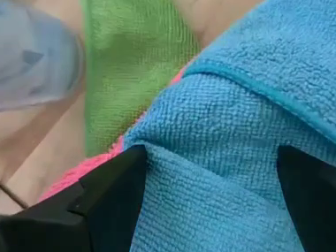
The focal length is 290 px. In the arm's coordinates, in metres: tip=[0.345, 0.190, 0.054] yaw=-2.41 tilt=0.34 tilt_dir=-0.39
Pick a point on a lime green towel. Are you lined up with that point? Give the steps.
Lime green towel: pixel (125, 46)
Going straight down, the gripper lands at: (216, 160)
Gap right in the picture ≈ -0.051 m
Gap up in the picture ≈ 0.052 m
Picture right, in the arm's axes = (cos(yaw), sin(yaw)) = (cos(-2.41), sin(-2.41)) = (-0.744, -0.668)
Picture up, in the arm's axes = (-sin(yaw), cos(yaw)) = (0.668, -0.744)
Move = gap right × picture right + gap up × picture up = -0.051 × (-0.744, -0.668) + 0.052 × (0.668, -0.744) = (0.073, -0.005) m
New position = tip + move = (0.345, 0.190) + (0.073, -0.005) = (0.418, 0.185) m
Length of the move = √(0.073² + (-0.005)²) = 0.073 m
Lined up (within 0.02 m)? 0.073 ≥ 0.02, so no
